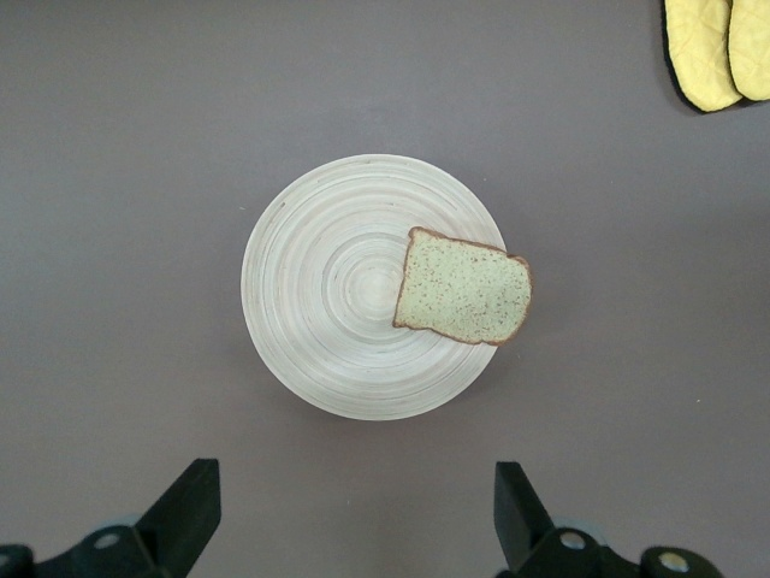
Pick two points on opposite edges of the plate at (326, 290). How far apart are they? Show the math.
Actual size ≈ 30.5 cm
Opposite edges: (359, 419), (380, 154)
Size in pixels = √((380 - 359)² + (419 - 154)²) = 266 px
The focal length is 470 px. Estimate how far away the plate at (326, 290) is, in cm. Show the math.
Depth = focal length · actual size / size in pixels = 470 · 30.5 / 266 = 53.9 cm
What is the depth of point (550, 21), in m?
0.502
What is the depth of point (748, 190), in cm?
53.0
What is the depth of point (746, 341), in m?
0.563
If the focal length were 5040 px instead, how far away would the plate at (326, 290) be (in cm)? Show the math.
Depth = focal length · actual size / size in pixels = 5040 · 30.5 / 266 = 577.9 cm
